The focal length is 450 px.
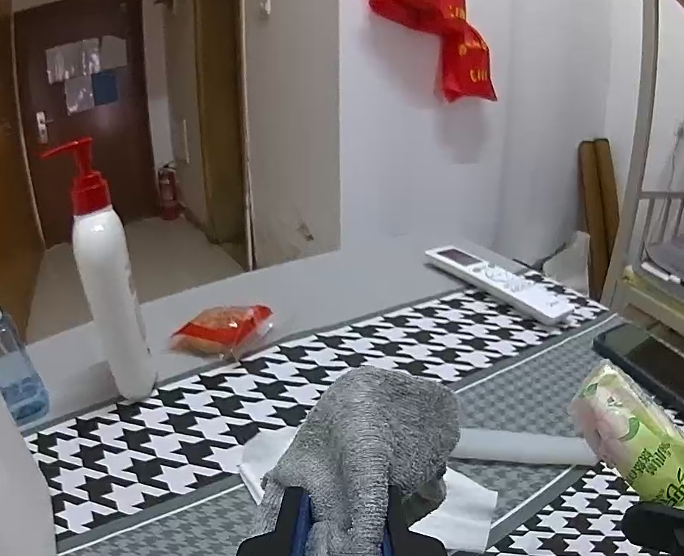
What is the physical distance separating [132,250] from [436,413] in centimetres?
311.1

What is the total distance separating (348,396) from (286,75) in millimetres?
1649

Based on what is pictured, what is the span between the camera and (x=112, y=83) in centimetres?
302.9

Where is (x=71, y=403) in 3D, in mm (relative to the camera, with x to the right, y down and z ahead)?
(-222, 91, 313)

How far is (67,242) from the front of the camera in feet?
10.496

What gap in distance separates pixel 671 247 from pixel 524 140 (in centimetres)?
74.5

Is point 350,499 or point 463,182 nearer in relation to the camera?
point 350,499

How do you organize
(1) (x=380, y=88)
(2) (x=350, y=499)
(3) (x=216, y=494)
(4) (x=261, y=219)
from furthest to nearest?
1. (4) (x=261, y=219)
2. (1) (x=380, y=88)
3. (3) (x=216, y=494)
4. (2) (x=350, y=499)

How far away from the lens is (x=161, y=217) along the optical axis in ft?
11.625

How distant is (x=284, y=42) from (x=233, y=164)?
129.1 centimetres

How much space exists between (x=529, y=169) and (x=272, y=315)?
176.0 cm

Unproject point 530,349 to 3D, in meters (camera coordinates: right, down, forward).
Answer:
(0.170, 0.059, 0.380)

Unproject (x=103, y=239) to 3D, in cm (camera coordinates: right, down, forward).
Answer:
(-15.8, -3.3, 27.5)

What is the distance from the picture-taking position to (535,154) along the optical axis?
182.5cm

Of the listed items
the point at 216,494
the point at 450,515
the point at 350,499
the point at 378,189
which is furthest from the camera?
the point at 378,189

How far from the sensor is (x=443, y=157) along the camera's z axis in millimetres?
1574

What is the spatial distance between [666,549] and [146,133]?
3.869m

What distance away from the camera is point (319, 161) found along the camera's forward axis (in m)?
1.492

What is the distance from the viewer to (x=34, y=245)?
2.724 m

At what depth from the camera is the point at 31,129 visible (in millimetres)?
2787

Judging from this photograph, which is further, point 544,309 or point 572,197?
point 572,197

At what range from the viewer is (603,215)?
6.822 feet

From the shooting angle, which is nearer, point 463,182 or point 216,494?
point 216,494
